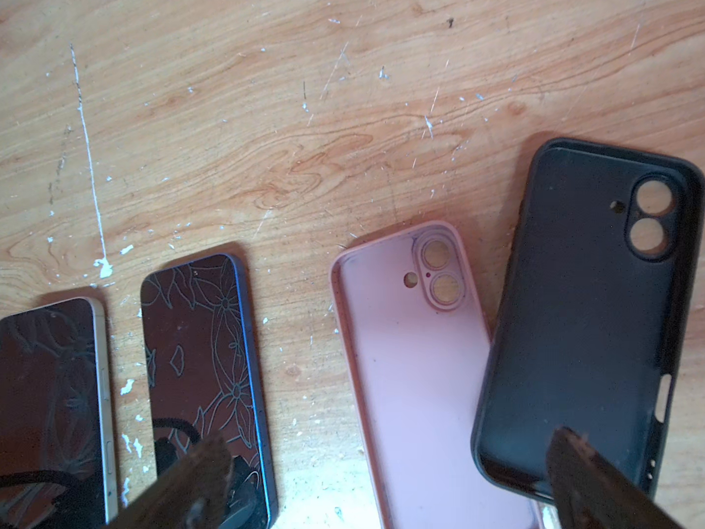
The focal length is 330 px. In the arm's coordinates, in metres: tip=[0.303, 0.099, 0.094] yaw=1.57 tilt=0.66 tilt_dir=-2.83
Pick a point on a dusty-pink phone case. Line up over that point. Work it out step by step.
Dusty-pink phone case: at (431, 395)
Going straight down, the gripper lands at: (429, 389)
Gap right in the picture ~ 0.001 m
Gap up in the picture ~ -0.003 m
Picture right, in the arm's axes = (cos(yaw), sin(yaw)) = (cos(1.57), sin(1.57)) = (0.001, 1.000)
Picture up, in the arm's axes = (-sin(yaw), cos(yaw)) = (-1.000, 0.001)
Move = gap right * picture right + gap up * picture up = 0.001 * (0.001, 1.000) + (-0.003) * (-1.000, 0.001) = (0.003, 0.001) m
Goal = tip + move = (0.303, 0.099) + (0.003, 0.001) = (0.306, 0.100) m
Length of the move = sqrt(0.003**2 + 0.001**2) = 0.003 m
Lined up before moving (within 0.02 m)? 0.003 < 0.02, so yes
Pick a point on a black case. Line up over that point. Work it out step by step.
Black case: at (589, 298)
Going straight down, the gripper lands at: (429, 389)
Gap right in the picture ~ 0.077 m
Gap up in the picture ~ 0.043 m
Picture right, in the arm's axes = (cos(yaw), sin(yaw)) = (cos(1.57), sin(1.57)) = (0.001, 1.000)
Picture up, in the arm's axes = (-sin(yaw), cos(yaw)) = (-1.000, 0.001)
Move = gap right * picture right + gap up * picture up = 0.077 * (0.001, 1.000) + 0.043 * (-1.000, 0.001) = (-0.043, 0.077) m
Goal = tip + move = (0.303, 0.099) + (-0.043, 0.077) = (0.260, 0.176) m
Length of the move = sqrt((-0.043)**2 + 0.077**2) = 0.088 m
Lined up before moving (within 0.02 m)? 0.088 >= 0.02, so no
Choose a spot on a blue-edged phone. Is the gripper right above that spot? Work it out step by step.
Blue-edged phone: at (205, 370)
Going straight down, the gripper lands at: (429, 389)
Gap right in the picture ~ -0.131 m
Gap up in the picture ~ 0.005 m
Picture right, in the arm's axes = (cos(yaw), sin(yaw)) = (cos(1.57), sin(1.57)) = (0.001, 1.000)
Picture up, in the arm's axes = (-sin(yaw), cos(yaw)) = (-1.000, 0.001)
Move = gap right * picture right + gap up * picture up = -0.131 * (0.001, 1.000) + 0.005 * (-1.000, 0.001) = (-0.005, -0.131) m
Goal = tip + move = (0.303, 0.099) + (-0.005, -0.131) = (0.298, -0.032) m
Length of the move = sqrt((-0.005)**2 + (-0.131)**2) = 0.131 m
Lined up (within 0.02 m)? 0.131 >= 0.02, so no
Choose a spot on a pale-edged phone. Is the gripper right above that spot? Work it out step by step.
Pale-edged phone: at (50, 400)
Going straight down, the gripper lands at: (429, 389)
Gap right in the picture ~ -0.250 m
Gap up in the picture ~ -0.019 m
Picture right, in the arm's axes = (cos(yaw), sin(yaw)) = (cos(1.57), sin(1.57)) = (0.001, 1.000)
Picture up, in the arm's axes = (-sin(yaw), cos(yaw)) = (-1.000, 0.001)
Move = gap right * picture right + gap up * picture up = -0.250 * (0.001, 1.000) + (-0.019) * (-1.000, 0.001) = (0.019, -0.250) m
Goal = tip + move = (0.303, 0.099) + (0.019, -0.250) = (0.322, -0.151) m
Length of the move = sqrt(0.019**2 + (-0.250)**2) = 0.251 m
Lined up (within 0.02 m)? 0.251 >= 0.02, so no
